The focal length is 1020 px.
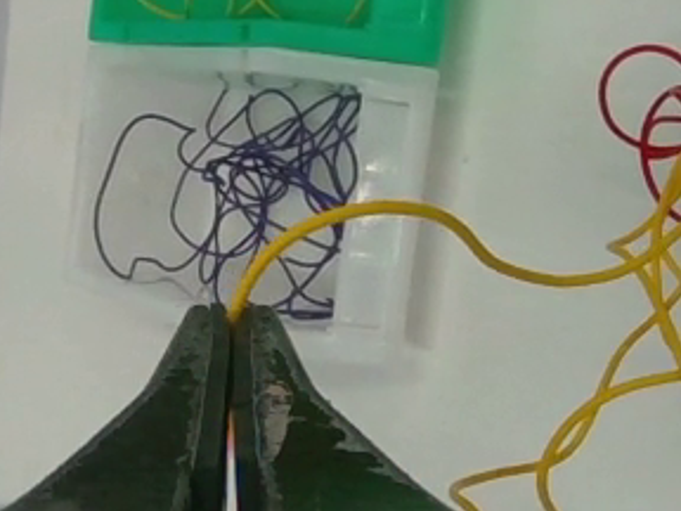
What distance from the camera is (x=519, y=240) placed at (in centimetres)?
40.6

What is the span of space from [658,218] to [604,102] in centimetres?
5.4

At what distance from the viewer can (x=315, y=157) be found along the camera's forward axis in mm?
479

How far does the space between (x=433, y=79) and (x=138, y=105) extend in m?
0.183

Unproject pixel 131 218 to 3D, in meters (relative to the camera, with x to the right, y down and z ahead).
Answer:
(-0.110, -0.019, 0.525)

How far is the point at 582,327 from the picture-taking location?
1.271 ft

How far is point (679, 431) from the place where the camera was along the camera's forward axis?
36.1 cm

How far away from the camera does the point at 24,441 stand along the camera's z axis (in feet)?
2.272

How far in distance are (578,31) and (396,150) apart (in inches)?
3.21

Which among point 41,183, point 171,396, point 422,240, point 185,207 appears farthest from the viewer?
point 41,183

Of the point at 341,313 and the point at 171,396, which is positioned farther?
the point at 341,313

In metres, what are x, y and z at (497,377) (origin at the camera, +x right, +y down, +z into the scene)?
(0.061, 0.047, 0.414)

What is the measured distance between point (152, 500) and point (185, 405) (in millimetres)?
23

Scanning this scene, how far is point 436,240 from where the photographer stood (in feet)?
1.430

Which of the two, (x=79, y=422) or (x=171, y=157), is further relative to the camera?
(x=79, y=422)

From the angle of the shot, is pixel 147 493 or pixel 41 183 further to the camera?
pixel 41 183

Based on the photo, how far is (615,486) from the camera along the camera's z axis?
378 mm

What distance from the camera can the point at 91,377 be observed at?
630mm

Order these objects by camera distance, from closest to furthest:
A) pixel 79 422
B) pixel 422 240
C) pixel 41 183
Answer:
pixel 422 240
pixel 79 422
pixel 41 183

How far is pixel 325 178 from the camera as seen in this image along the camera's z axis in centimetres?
47.7

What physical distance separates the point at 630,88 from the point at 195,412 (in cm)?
30.6

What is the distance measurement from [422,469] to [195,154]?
212 millimetres

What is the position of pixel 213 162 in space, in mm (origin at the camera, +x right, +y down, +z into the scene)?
(-63, -46, 495)
